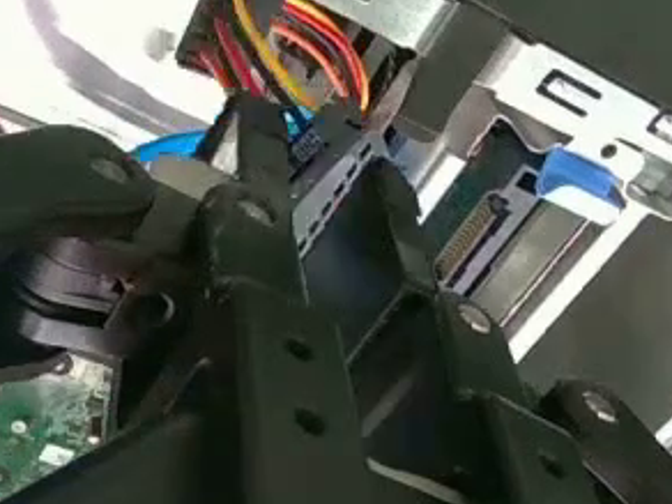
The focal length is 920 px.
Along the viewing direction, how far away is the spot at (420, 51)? approx. 16.0 cm
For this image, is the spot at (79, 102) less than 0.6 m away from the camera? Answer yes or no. yes
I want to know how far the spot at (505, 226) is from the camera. approx. 20.0 cm
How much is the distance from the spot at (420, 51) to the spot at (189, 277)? approx. 6.8 cm
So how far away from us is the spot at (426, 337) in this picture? approx. 12.5 cm
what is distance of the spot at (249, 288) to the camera approx. 9.7 cm
